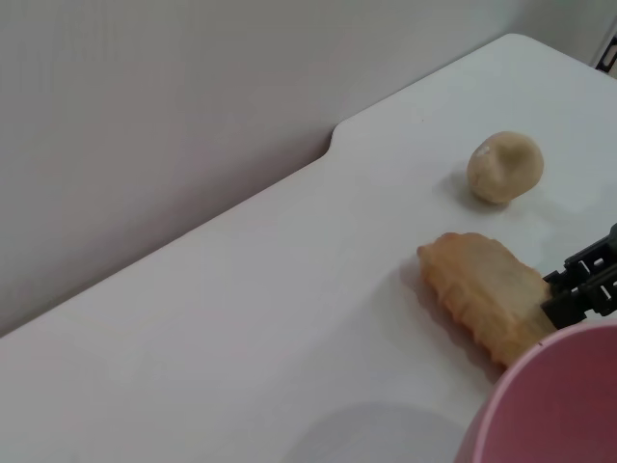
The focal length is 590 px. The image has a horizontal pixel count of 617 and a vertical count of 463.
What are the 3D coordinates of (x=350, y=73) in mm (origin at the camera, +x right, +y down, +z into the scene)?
(43, -142, 520)

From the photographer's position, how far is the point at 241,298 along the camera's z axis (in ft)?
1.264

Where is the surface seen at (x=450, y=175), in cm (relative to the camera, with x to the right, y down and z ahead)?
(13.2, -5.2, 52.1)

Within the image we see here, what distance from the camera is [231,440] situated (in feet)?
1.035

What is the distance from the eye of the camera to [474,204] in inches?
19.53

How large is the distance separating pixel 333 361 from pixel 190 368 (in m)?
0.086

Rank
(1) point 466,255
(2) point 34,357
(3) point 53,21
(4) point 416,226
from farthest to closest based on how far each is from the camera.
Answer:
(4) point 416,226 > (1) point 466,255 > (2) point 34,357 > (3) point 53,21

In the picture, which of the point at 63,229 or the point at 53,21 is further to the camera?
the point at 63,229

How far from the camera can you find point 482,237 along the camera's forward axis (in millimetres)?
406

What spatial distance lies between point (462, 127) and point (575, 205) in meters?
0.131

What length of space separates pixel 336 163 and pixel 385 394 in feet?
0.732

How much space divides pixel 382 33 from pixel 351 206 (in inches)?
6.61

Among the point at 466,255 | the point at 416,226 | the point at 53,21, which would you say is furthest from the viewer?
the point at 416,226

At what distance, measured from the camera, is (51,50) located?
0.287 m

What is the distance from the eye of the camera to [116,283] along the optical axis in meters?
0.379

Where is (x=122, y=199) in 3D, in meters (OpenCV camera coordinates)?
(-0.117, -0.023, 0.384)

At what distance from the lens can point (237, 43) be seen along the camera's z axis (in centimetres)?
38.5

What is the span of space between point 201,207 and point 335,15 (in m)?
0.180

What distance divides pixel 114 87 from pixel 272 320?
16.8 cm

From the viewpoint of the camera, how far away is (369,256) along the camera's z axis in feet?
1.420

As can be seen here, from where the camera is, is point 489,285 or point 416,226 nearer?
point 489,285

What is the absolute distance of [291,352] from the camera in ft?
1.185

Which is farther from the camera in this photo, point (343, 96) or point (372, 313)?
point (343, 96)
